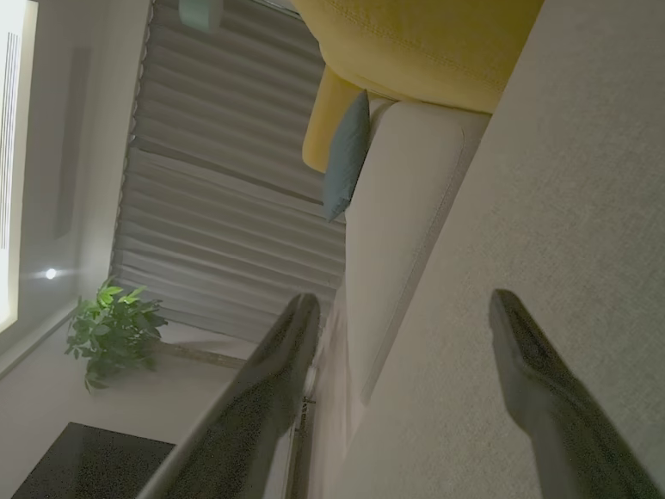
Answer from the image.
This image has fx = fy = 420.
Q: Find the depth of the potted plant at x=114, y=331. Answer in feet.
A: Close to 11.4 feet.
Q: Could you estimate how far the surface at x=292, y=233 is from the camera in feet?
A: The depth is 13.6 feet.
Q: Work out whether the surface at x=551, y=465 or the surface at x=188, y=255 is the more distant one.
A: The surface at x=188, y=255 is the farther one.
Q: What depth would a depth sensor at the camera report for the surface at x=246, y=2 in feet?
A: The camera is 11.5 feet from the surface at x=246, y=2.
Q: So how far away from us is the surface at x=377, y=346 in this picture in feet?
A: I'd estimate 2.4 feet.
